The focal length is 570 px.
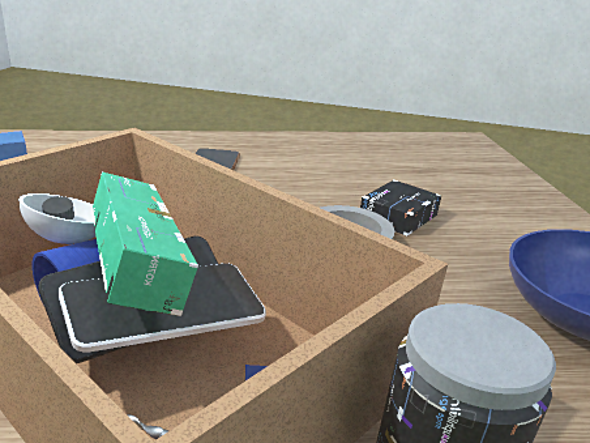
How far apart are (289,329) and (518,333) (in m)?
0.23

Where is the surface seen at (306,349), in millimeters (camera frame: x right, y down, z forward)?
(6, 72, 317)

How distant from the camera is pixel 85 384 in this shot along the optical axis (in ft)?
0.90

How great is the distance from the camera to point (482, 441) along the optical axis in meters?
0.30

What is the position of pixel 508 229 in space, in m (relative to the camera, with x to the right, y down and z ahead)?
(0.260, 0.011, 0.742)

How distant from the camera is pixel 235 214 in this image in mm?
535

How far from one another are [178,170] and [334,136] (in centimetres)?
48.2

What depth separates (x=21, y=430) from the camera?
0.37m

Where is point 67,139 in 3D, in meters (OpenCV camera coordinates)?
(-0.380, -0.138, 0.911)

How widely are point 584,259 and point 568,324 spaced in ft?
0.47

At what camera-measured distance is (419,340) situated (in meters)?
0.32

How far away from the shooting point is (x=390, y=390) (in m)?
0.35

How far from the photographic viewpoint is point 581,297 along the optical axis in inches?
24.02

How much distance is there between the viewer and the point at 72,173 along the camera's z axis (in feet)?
1.86

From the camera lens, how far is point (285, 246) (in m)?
0.50
